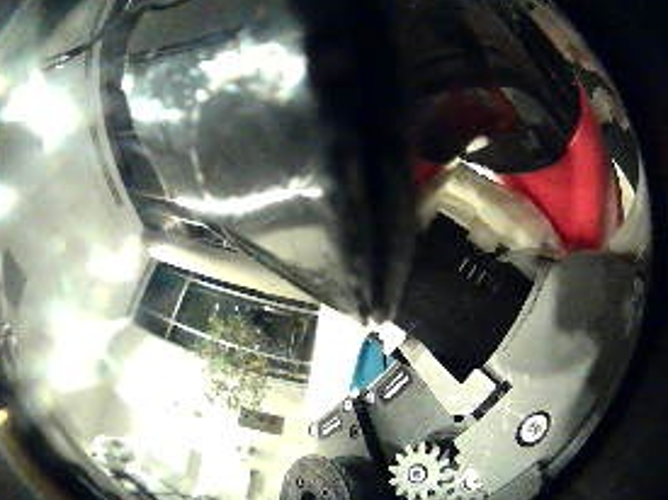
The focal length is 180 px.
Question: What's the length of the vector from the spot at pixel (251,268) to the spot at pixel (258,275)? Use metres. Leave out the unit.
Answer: 0.2

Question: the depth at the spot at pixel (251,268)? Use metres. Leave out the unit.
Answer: 3.0

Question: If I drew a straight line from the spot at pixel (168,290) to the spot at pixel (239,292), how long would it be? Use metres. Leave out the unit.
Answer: 1.7

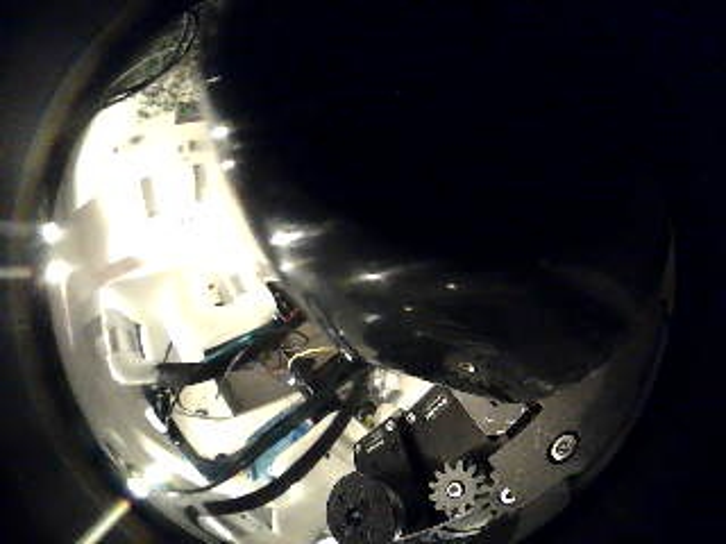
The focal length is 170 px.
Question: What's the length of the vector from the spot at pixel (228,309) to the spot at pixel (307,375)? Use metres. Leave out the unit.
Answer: 0.8

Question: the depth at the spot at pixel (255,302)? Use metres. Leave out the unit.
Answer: 0.3

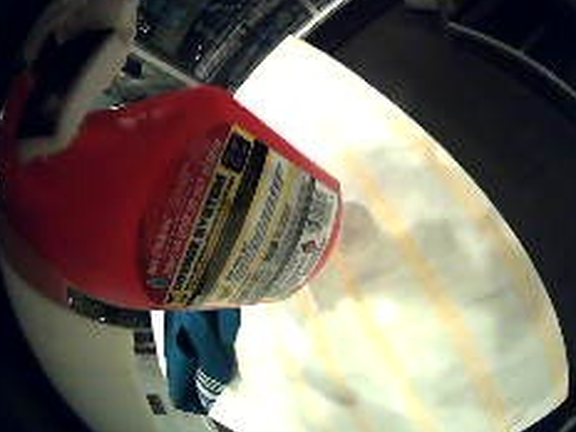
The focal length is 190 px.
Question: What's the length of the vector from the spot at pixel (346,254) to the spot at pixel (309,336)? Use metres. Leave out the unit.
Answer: 0.1

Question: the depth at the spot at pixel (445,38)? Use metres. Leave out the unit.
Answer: 0.5

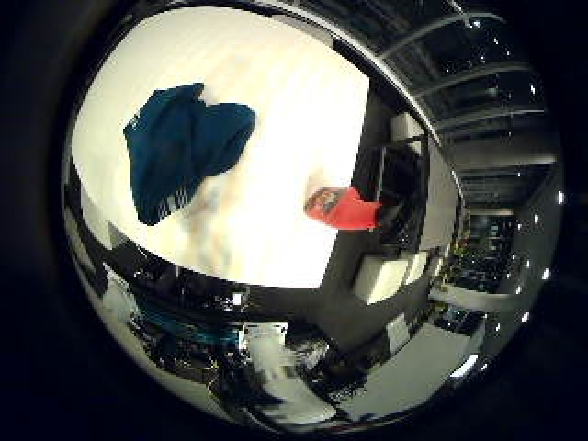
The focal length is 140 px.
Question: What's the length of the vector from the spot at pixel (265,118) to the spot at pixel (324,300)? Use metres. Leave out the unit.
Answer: 1.7

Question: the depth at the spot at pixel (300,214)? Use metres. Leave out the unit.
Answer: 0.4

